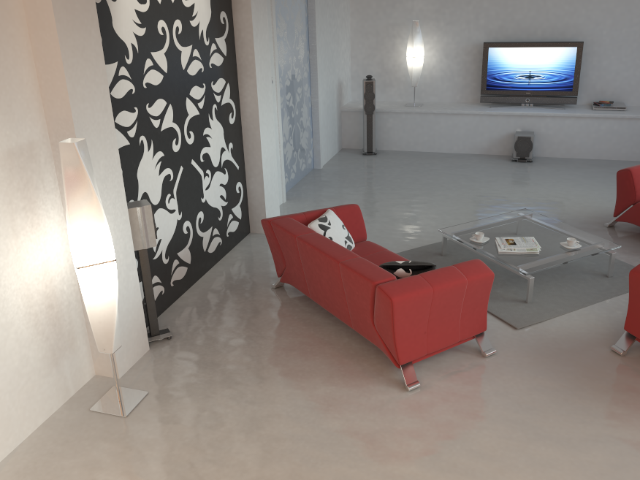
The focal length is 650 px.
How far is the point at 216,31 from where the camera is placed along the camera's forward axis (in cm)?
593

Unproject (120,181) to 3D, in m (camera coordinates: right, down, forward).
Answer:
(-1.35, -0.40, 4.38)

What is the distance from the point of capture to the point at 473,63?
9818mm

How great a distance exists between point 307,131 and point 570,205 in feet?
11.6

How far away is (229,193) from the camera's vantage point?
648cm

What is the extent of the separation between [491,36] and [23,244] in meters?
7.80

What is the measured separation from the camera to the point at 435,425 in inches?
157

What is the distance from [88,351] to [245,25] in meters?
3.43

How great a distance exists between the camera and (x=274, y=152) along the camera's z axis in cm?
702

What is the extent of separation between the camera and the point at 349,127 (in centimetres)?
1016

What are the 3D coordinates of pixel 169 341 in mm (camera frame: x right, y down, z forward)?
(-1164, 787, 5014)

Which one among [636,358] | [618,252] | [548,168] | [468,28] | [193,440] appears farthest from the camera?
[468,28]

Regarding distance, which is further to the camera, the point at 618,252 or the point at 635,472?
the point at 618,252

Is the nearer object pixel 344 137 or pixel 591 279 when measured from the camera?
pixel 591 279

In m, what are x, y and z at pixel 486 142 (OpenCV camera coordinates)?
(2.46, -1.45, 9.61)

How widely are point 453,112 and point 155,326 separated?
6134mm

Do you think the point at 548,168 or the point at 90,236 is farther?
the point at 548,168

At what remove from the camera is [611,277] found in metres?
5.75

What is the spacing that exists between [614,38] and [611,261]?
15.9 feet

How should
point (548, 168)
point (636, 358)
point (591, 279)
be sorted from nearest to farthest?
point (636, 358) → point (591, 279) → point (548, 168)

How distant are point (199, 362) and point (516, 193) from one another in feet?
16.0

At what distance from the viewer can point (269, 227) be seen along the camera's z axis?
535 centimetres

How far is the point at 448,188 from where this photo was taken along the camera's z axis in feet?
27.0
